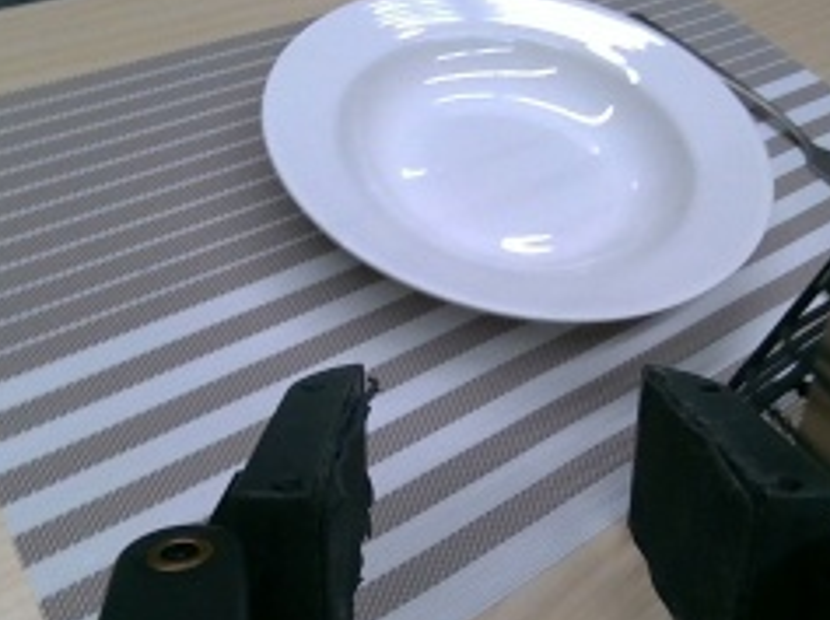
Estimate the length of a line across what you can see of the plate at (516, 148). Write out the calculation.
Real size ≈ 20.6 cm
Edge pixels: (268, 89), (768, 214)
Size in the image = √((768 - 268)² + (214 - 89)²) = 515 px
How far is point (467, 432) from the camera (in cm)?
26.9
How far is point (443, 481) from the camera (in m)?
0.257
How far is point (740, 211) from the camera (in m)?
0.304
